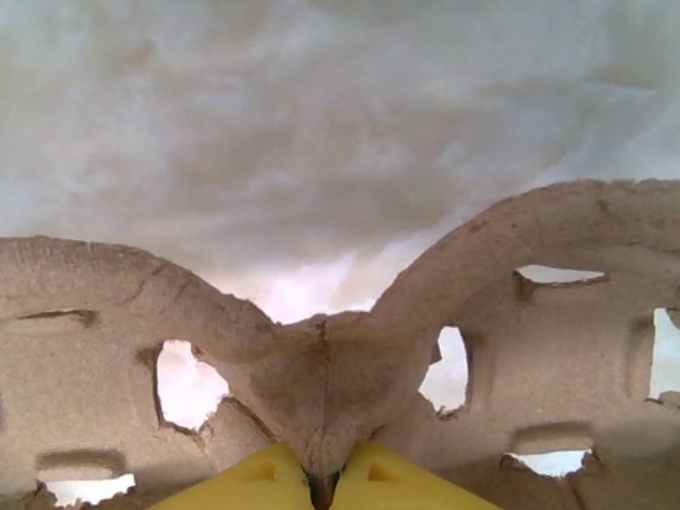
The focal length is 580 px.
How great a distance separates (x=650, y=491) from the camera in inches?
4.42

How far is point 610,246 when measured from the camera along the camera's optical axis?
85mm

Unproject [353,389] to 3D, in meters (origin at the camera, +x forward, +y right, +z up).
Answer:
(0.085, 0.002, -0.020)

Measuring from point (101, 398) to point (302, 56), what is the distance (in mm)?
139

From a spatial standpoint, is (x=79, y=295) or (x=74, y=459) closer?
(x=79, y=295)

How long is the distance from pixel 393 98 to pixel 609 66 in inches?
2.69

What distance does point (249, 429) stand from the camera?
0.094 m

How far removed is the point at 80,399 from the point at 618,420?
0.323 feet

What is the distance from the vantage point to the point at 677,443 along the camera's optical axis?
4.44 inches

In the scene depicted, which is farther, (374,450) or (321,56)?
(321,56)

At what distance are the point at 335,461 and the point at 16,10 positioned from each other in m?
0.213

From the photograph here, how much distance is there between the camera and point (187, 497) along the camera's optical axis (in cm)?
7.1

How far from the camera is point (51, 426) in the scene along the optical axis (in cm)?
10.1

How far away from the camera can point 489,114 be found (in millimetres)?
190

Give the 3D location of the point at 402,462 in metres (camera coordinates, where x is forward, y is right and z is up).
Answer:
(0.083, 0.009, -0.030)

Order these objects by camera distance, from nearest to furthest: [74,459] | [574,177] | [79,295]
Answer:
1. [79,295]
2. [74,459]
3. [574,177]

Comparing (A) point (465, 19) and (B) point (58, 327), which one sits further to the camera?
(A) point (465, 19)

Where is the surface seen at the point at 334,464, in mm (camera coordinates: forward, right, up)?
(81, -1, -30)

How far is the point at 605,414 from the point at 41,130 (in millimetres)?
208

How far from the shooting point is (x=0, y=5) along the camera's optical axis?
210mm

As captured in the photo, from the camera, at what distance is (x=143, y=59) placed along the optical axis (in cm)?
20.4

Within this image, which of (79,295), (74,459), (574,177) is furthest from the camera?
(574,177)
